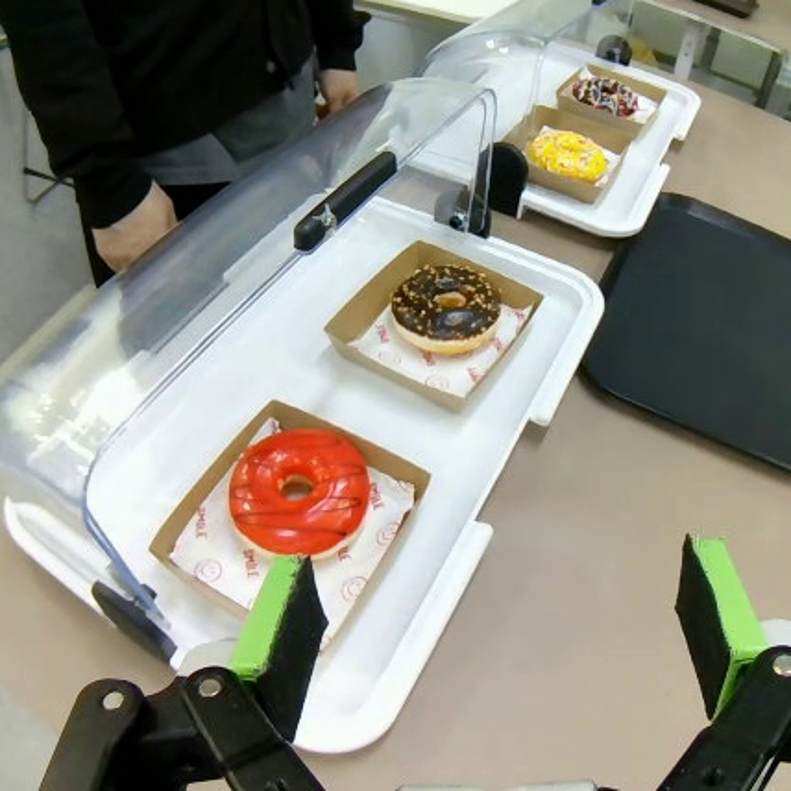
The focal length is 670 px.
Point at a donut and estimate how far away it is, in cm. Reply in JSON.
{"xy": [300, 481], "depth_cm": 42.8}
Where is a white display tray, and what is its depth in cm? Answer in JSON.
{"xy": [272, 355], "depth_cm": 53.3}
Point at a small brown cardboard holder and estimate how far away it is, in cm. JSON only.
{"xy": [357, 315], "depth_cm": 54.7}
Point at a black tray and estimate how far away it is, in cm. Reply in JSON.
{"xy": [723, 329], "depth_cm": 62.3}
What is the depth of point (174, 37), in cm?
57.9
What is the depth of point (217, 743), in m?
0.078
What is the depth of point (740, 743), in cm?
7.3
